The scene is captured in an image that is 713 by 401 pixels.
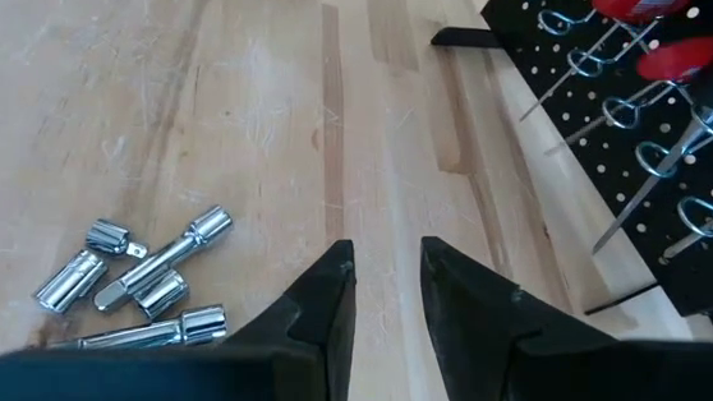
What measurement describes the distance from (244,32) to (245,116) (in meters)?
0.082

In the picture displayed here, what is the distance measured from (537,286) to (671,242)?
95 mm

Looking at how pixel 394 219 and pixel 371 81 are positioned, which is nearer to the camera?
pixel 394 219

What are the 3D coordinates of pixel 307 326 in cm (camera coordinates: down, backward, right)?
(1.9, -6.3, -0.8)

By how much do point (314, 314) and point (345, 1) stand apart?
36.4 centimetres

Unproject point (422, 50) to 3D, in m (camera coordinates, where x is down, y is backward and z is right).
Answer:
(-0.138, -0.378, 0.060)

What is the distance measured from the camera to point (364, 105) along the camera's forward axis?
314 millimetres

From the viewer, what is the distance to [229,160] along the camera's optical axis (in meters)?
0.247

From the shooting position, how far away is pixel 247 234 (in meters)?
0.229

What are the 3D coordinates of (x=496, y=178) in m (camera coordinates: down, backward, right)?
(-0.018, -0.330, 0.110)

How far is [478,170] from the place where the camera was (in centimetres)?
32.6

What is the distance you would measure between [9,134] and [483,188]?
29.9 centimetres

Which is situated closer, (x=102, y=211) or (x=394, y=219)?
(x=102, y=211)

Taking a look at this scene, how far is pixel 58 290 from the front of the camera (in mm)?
170

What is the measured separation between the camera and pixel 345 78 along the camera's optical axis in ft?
1.052

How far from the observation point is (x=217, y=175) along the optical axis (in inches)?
9.42

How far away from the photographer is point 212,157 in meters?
0.243

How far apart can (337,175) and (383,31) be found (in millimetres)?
173

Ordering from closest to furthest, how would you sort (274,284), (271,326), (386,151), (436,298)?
1. (271,326)
2. (436,298)
3. (274,284)
4. (386,151)

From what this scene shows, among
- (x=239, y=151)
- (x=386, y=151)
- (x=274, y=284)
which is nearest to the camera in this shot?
(x=274, y=284)

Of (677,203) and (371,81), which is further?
(371,81)

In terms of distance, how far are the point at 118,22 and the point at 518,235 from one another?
1.034 feet

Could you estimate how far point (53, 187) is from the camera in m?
0.201
